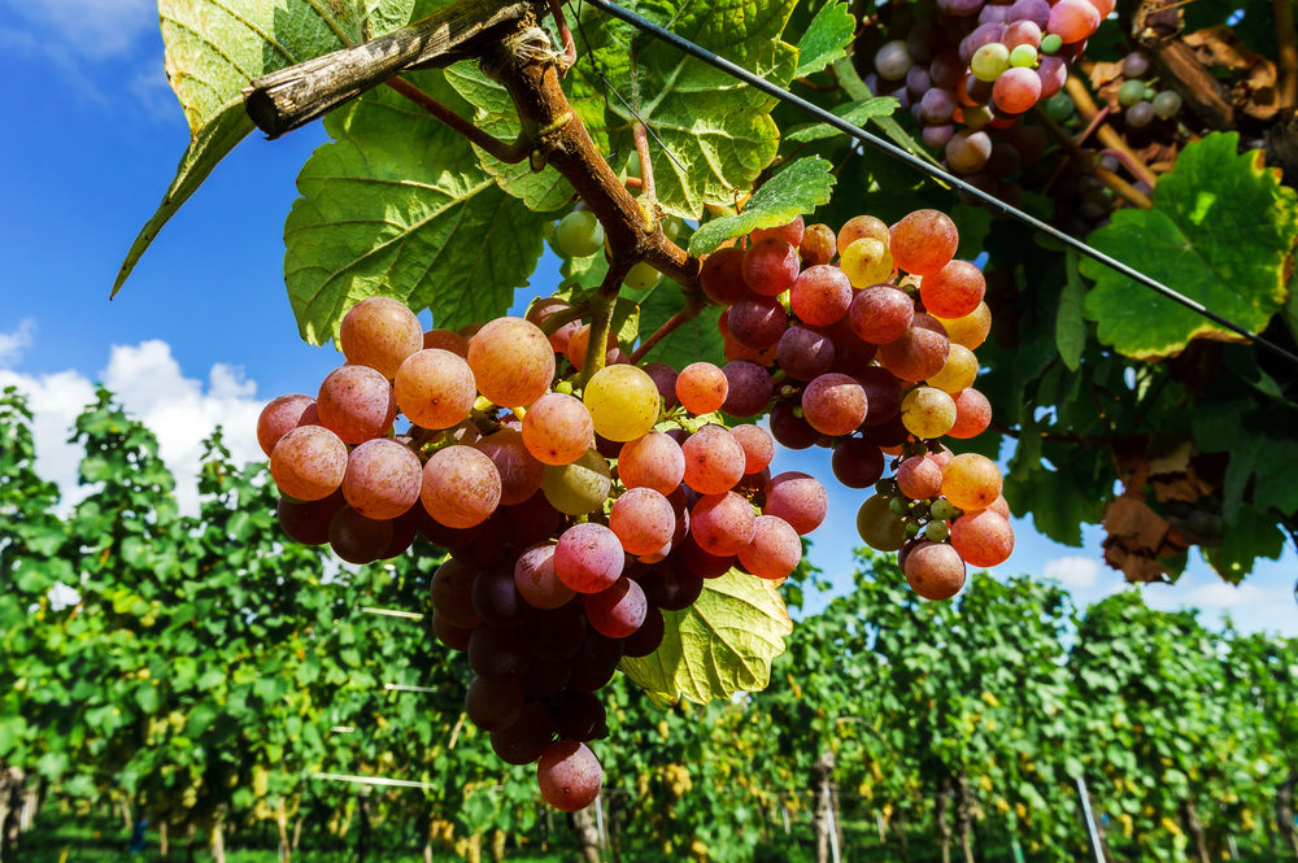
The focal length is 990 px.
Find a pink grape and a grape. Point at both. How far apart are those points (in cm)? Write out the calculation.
Pink grape: pixel (512, 361), depth: about 18.4 cm
Grape: pixel (435, 388), depth: about 17.8 cm
Offset in the image plane: about 1.4 cm
Depth offset = 18.4 - 17.8 = 0.6 cm
Distance = sqrt(offset in the image plane^2 + depth offset^2) = sqrt(1.4^2 + 0.6^2) = 1.5 cm
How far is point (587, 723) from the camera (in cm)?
21.3
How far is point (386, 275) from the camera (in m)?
0.262
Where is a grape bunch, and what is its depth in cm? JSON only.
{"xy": [538, 504], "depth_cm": 20.1}
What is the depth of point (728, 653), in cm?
24.7
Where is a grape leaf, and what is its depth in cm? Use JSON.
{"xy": [404, 219], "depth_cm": 25.8}
